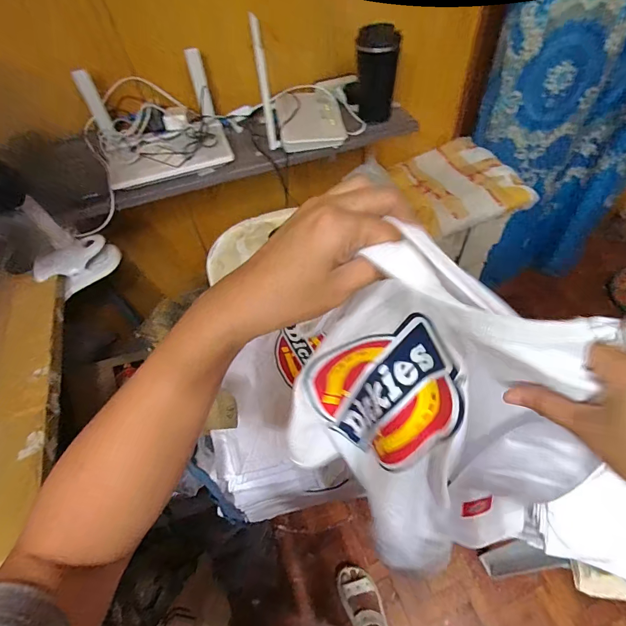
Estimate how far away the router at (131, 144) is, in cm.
70.2
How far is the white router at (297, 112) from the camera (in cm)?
74.5
